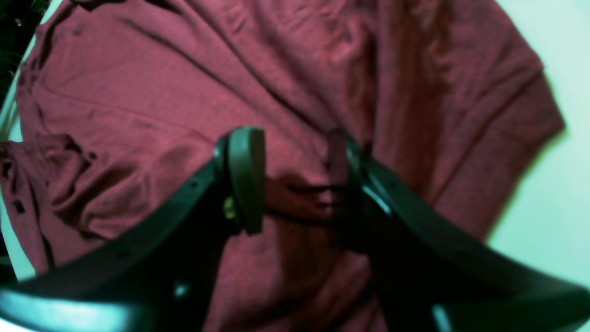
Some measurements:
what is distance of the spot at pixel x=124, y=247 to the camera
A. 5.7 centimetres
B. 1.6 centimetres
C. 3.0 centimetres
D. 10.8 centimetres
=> A. 5.7 centimetres
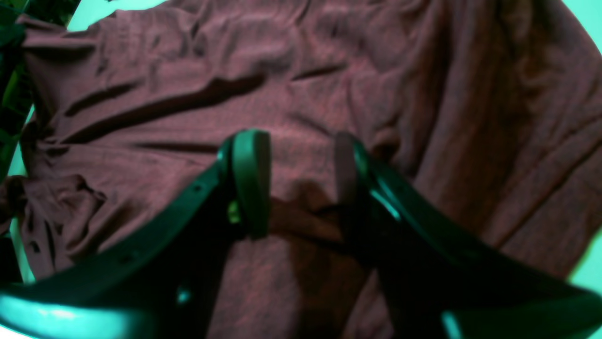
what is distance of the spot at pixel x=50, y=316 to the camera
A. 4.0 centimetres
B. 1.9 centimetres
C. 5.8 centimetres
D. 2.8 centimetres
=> A. 4.0 centimetres
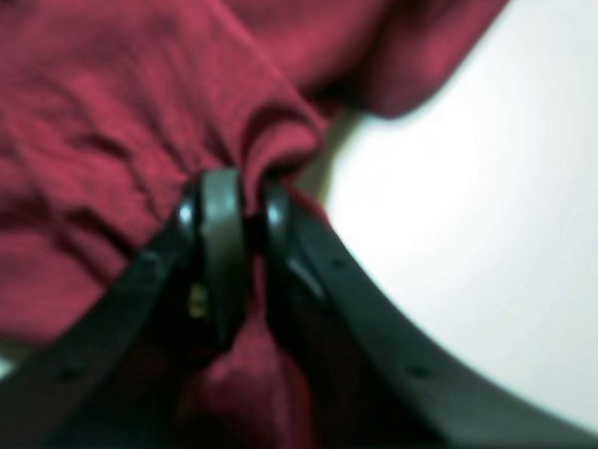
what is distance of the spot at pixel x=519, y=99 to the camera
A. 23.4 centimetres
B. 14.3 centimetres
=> B. 14.3 centimetres
